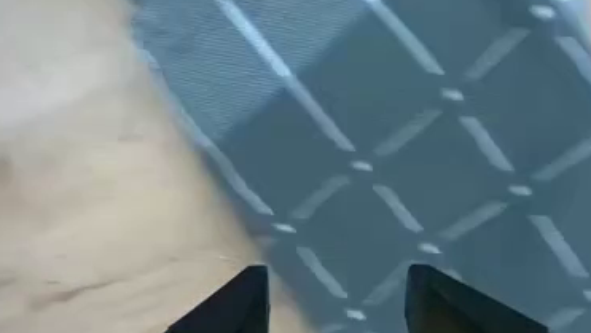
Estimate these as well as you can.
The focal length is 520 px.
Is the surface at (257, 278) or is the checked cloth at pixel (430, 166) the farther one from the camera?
checked cloth at pixel (430, 166)
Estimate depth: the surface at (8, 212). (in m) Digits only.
0.162
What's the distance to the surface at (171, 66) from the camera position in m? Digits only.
0.165
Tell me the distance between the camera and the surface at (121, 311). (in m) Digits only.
0.167
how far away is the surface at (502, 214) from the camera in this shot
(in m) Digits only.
0.171
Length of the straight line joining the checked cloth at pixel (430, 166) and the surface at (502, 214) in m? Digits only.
0.029
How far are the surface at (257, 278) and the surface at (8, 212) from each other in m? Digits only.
0.109
